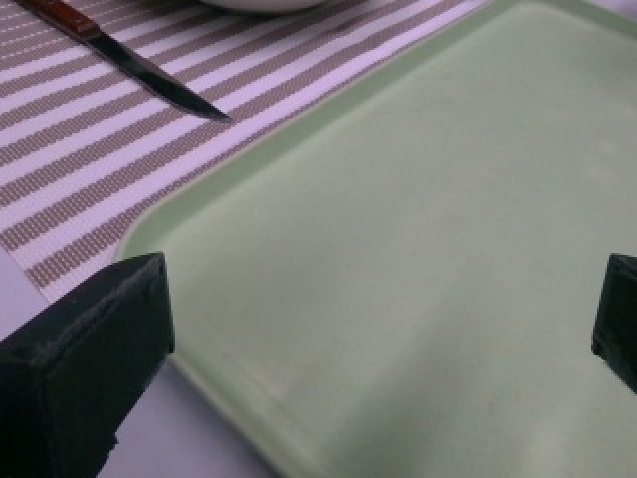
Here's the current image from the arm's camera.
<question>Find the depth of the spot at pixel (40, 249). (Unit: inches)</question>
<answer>Estimated at 6.6 inches.</answer>
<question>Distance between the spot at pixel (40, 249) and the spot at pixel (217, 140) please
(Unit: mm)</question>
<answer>I'd say 88 millimeters.</answer>
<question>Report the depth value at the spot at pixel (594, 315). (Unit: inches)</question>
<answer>Maybe 6.3 inches.</answer>
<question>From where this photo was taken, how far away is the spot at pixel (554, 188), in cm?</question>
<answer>20.2 centimeters or so.</answer>
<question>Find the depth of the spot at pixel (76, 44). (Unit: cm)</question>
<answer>25.2 centimeters, roughly.</answer>
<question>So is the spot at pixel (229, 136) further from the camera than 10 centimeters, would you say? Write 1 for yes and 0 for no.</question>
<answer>1</answer>
